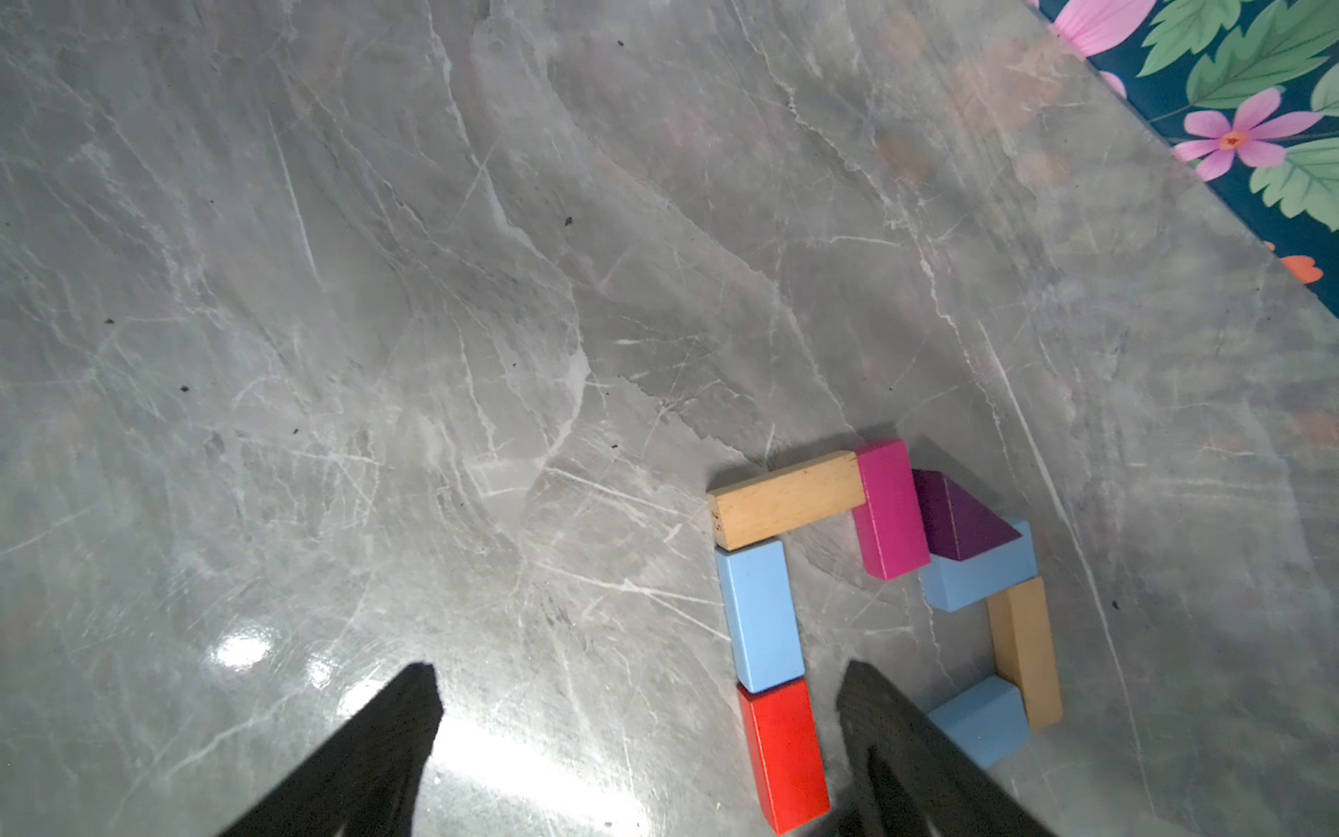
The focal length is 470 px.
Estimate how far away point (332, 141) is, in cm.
19.3
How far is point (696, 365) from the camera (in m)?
0.227
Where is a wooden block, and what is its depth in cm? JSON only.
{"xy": [816, 489], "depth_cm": 22.4}
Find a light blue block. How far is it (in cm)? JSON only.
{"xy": [755, 579], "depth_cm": 21.5}
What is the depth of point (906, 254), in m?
0.257
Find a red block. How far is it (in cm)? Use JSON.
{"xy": [778, 716], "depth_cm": 21.5}
